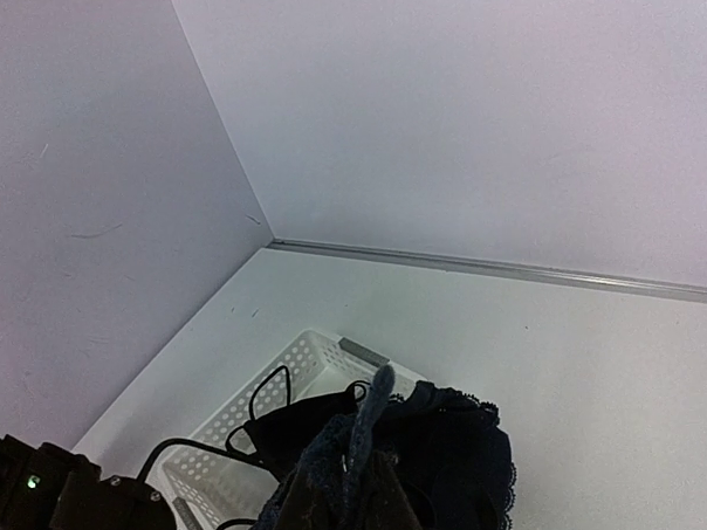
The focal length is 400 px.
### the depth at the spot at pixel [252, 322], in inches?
29.1 in

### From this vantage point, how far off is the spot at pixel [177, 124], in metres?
0.735 m

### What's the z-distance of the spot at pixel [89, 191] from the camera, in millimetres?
604 mm

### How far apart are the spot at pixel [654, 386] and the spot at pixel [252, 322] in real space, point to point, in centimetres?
66.8 cm

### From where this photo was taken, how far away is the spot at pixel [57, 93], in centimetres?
51.8 cm

